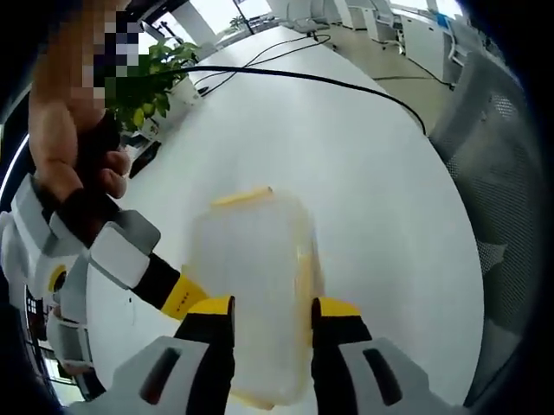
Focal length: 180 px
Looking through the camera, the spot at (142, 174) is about 18.1 inches away.
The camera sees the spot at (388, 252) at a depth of 6.2 inches.
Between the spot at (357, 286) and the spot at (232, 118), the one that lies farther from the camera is the spot at (232, 118).
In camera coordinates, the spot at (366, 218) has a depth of 7.1 inches.
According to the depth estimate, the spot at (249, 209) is 9.4 inches from the camera.
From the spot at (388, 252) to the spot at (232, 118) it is 15.0 inches.
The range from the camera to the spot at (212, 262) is 9.0 inches.
